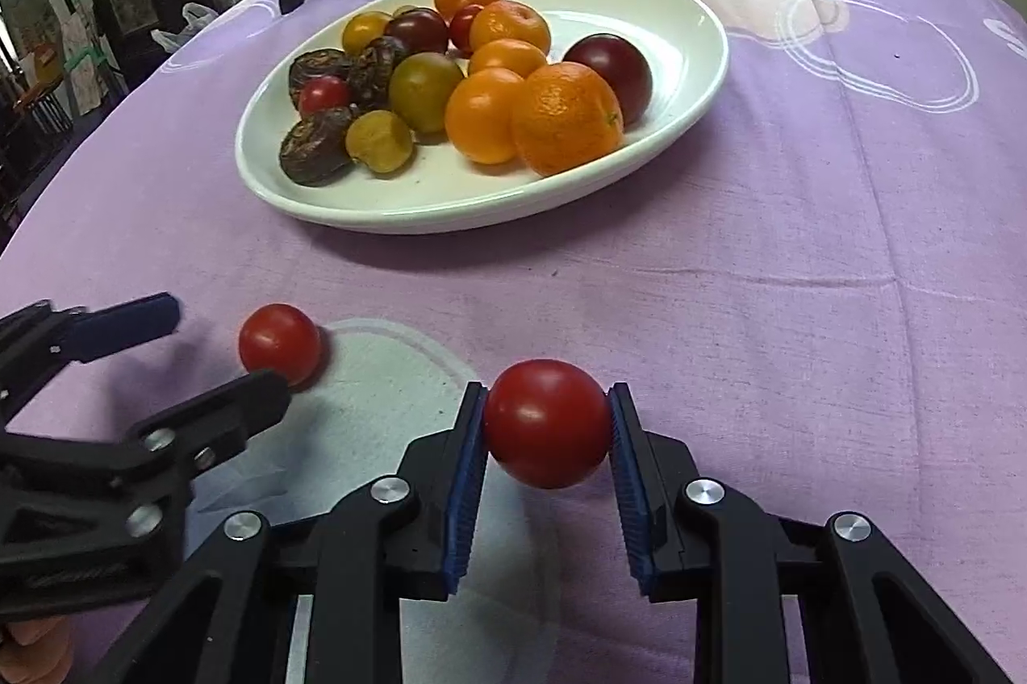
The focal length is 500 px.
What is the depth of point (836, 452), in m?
0.125
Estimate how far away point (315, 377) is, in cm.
16.1
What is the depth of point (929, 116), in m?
0.206
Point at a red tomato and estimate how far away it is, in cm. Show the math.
Pixel: (548, 430)
Edge pixels: (482, 424), (611, 424)
Size in the image = 611 - 482 = 129 px
Physical size ≈ 2.8 cm
Depth = focal length × physical size / size in the image = 500 × 2.8 / 129 = 10.9 cm
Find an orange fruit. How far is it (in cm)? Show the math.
Pixel: (566, 117)
Edge pixels: (511, 133), (615, 98)
Size in the image = √((615 - 511)² + (133 - 98)²) = 110 px
Physical size ≈ 3.9 cm
Depth = focal length × physical size / size in the image = 500 × 3.9 / 110 = 17.7 cm
